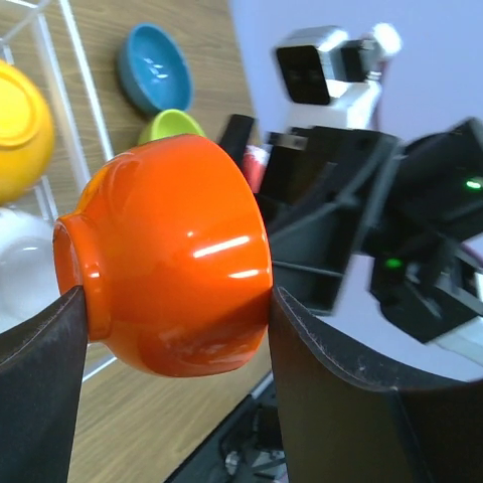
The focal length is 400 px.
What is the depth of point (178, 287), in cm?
12.8
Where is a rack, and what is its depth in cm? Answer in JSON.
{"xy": [26, 20], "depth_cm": 28.2}
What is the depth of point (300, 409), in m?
0.10
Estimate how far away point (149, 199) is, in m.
0.14
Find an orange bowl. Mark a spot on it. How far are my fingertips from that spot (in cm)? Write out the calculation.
Where the fingertips would meet: pixel (180, 296), depth ≈ 14.9 cm
Orange bowl: pixel (162, 242), depth ≈ 12.9 cm
Forward = object depth - fingertip depth = 12.9 - 14.9 = -2.0 cm
Right of the fingertips ≈ -0.5 cm
Down from the fingertips ≈ -2.0 cm
Distance = √(forward² + right² + down²) = √((-2.0)² + (-0.5)² + (-2.0)²) = 2.9 cm
